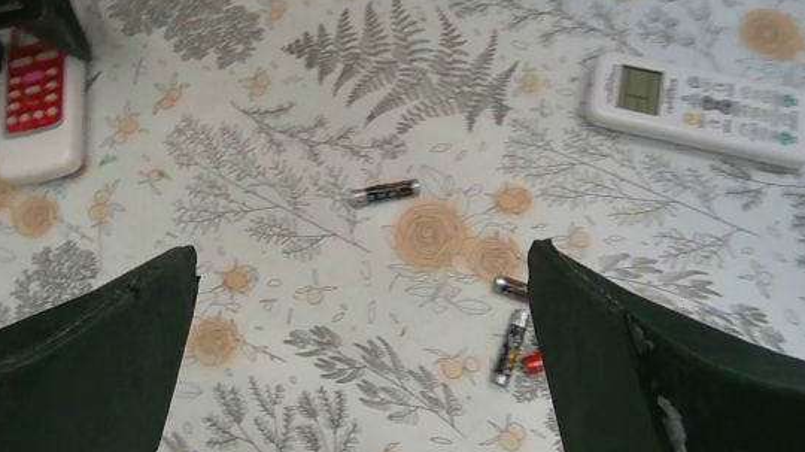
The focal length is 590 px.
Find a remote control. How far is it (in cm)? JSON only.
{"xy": [710, 111], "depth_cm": 34.5}
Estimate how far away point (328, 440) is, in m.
0.320
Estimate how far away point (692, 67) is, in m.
0.355
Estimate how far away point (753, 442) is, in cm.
6.2
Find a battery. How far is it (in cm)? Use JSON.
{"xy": [507, 360], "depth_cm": 32.1}
